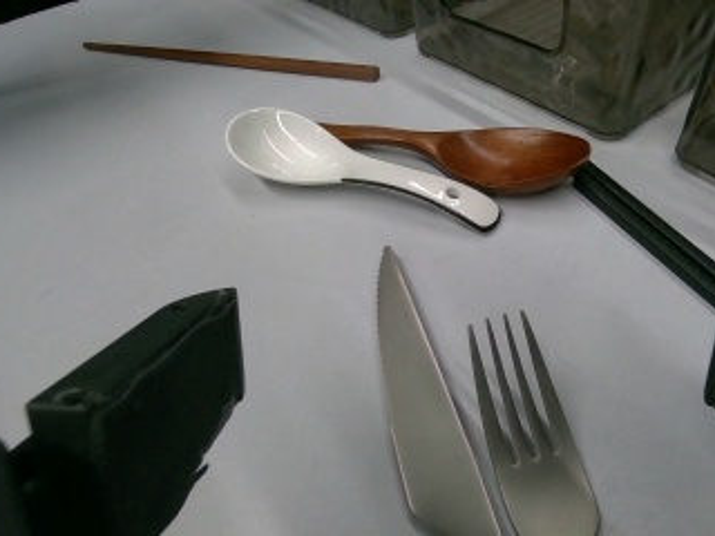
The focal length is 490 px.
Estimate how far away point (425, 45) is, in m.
0.292
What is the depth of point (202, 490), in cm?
14.0
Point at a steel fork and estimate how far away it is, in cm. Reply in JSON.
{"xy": [537, 463], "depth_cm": 13.3}
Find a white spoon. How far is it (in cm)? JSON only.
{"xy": [280, 146], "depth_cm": 23.0}
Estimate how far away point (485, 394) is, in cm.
14.8
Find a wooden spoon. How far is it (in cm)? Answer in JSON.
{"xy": [508, 161], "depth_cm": 20.2}
